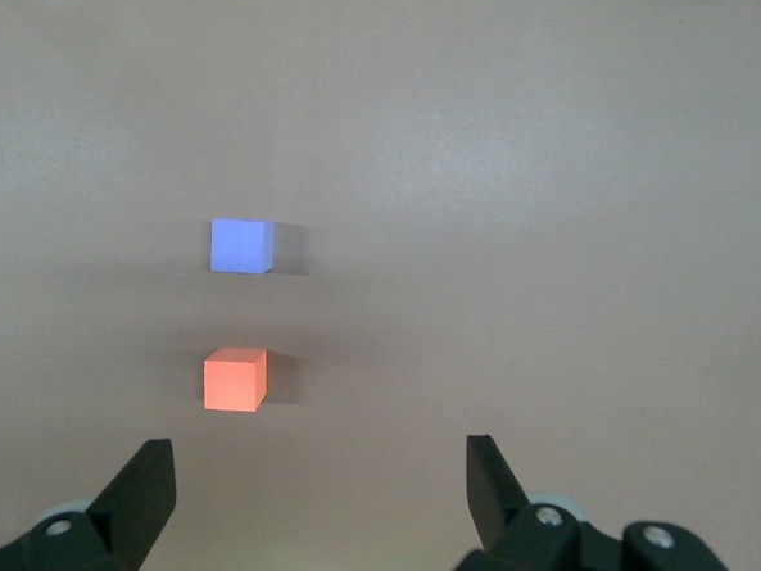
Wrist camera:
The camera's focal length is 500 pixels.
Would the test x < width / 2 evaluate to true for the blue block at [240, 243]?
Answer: yes
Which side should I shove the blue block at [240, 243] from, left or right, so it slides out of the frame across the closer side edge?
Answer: right
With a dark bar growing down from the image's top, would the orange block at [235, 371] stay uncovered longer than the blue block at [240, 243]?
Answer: yes
